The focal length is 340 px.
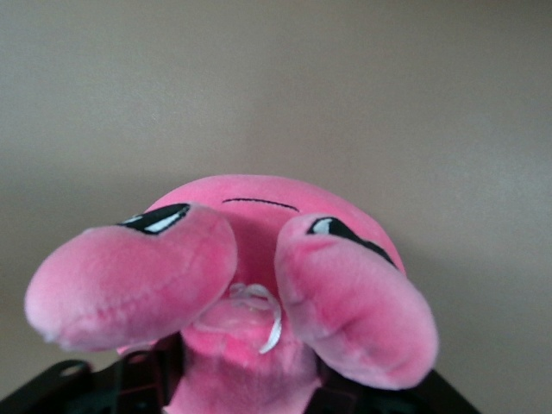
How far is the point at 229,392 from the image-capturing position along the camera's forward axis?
13.9 cm

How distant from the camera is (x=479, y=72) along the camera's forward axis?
251 millimetres

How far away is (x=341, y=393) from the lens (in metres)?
0.092

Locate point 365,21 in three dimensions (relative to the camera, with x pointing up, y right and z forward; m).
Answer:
(0.142, 0.066, 0.252)

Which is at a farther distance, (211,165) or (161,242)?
(211,165)

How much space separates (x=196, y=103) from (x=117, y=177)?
3.43 inches

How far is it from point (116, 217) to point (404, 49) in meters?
0.263

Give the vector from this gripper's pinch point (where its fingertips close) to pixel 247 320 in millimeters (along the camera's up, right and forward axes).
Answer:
(12, -2, -20)

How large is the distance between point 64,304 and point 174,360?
0.170 feet

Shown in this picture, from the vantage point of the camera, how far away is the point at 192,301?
0.117 m

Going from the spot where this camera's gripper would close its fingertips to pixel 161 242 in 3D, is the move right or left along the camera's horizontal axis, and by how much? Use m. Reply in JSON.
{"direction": "left", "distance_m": 0.030}

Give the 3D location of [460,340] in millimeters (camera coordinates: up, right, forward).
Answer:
(-106, 147, 267)

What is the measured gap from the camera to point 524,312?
0.862 ft

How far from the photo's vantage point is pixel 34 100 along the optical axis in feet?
0.878

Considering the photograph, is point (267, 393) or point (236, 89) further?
point (236, 89)

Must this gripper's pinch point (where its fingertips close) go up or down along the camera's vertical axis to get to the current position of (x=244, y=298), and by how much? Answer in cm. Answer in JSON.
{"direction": "up", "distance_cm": 1.9}

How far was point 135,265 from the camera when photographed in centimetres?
10.8

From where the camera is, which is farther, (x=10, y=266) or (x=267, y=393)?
(x=10, y=266)

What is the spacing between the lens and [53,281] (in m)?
0.101

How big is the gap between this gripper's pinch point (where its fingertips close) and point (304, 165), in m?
0.139

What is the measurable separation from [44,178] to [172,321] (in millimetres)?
231

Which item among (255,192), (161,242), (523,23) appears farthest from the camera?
(523,23)

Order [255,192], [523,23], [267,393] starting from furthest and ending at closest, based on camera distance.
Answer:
[523,23] → [255,192] → [267,393]

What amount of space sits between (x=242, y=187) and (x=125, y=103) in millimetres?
145

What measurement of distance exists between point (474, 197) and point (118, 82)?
0.295 meters

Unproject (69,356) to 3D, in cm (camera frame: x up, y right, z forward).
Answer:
(-12.7, -17.8, 28.2)

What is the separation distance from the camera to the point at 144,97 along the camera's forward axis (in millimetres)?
264
